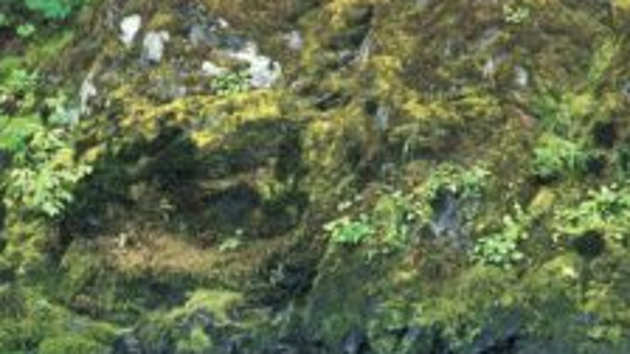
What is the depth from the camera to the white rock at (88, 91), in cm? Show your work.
Edge pixels: (92, 76), (79, 112)
Physical span parallel to the image plane ≈ 35.7 cm
Apparent span = √((92 − 79)² + (112 − 76)²) = 38 px
Focal length ≈ 2220 px
Distance from the camera = focal length × physical span ÷ apparent span = 2220 × 35.7 ÷ 38 = 2085.6 cm
